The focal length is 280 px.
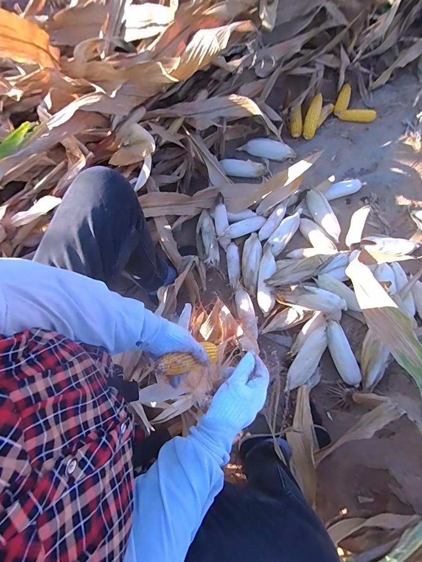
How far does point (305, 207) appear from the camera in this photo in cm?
106.7

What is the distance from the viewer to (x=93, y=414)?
29.7 centimetres

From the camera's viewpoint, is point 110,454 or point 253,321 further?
point 253,321

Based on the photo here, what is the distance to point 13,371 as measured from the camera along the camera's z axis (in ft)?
0.795

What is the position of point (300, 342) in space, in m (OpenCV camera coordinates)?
(0.280, 0.194, 0.877)

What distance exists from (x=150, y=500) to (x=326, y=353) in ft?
2.278

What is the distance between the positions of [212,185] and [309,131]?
20.41 inches

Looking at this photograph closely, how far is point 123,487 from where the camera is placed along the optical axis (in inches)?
11.81

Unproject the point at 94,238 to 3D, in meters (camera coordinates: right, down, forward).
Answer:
(-0.214, -0.078, 0.512)

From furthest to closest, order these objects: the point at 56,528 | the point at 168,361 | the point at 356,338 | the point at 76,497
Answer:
the point at 356,338 > the point at 168,361 > the point at 76,497 > the point at 56,528

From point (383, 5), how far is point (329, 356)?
1.465 meters

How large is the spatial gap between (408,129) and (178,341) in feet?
4.448

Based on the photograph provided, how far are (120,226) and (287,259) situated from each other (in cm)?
60.8

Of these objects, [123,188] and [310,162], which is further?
[310,162]

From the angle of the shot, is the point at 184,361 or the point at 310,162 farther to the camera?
the point at 310,162

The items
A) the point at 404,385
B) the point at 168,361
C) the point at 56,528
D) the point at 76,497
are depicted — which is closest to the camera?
the point at 56,528

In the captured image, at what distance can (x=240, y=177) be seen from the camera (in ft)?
3.697

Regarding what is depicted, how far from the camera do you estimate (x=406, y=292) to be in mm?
892

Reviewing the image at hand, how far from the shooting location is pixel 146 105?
86.7 centimetres

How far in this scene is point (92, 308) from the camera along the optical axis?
0.416 metres

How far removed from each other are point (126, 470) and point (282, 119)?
128.1cm

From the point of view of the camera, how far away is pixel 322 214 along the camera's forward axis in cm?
102.1

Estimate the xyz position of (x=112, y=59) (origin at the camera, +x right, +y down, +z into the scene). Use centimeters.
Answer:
(-30.7, -69.1, 87.1)
